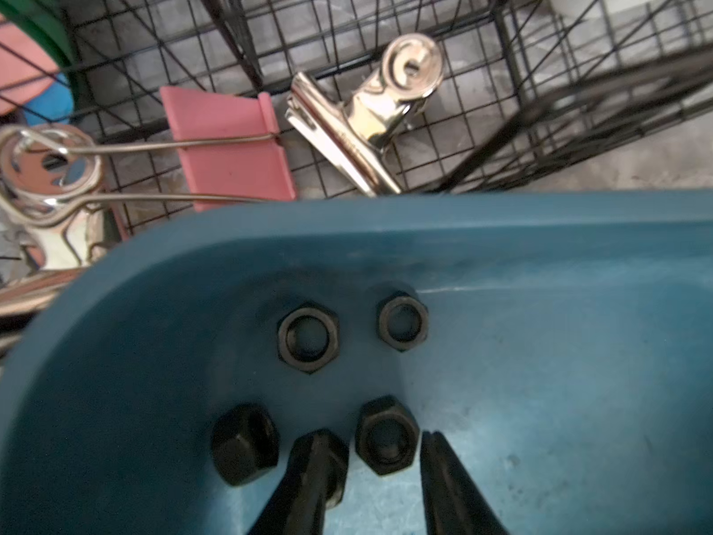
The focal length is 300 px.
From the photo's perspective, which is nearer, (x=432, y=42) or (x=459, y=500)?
(x=459, y=500)

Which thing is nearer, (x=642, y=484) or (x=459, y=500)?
(x=459, y=500)

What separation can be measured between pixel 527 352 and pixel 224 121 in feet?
0.420

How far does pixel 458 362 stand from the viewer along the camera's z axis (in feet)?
0.357

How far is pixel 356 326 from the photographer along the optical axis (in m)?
0.107

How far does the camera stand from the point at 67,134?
0.304 feet

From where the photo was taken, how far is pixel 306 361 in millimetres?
99

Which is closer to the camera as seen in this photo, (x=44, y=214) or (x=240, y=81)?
(x=44, y=214)

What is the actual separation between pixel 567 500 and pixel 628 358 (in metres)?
0.056

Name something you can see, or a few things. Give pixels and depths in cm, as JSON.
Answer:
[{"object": "black nut", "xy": [387, 435], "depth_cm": 10.4}, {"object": "pink binder clip", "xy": [231, 148], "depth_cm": 9.6}]

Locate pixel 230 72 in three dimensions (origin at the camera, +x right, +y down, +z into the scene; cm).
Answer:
(-4.5, -6.5, 11.1)

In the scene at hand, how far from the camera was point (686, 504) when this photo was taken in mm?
108

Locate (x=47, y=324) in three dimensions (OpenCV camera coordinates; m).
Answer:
(-0.051, 0.009, 0.053)

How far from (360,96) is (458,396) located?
0.104 meters

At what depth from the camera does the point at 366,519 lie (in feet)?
0.352

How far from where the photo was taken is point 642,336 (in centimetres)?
10.9

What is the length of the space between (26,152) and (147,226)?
33 mm

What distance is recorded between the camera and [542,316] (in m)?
0.108
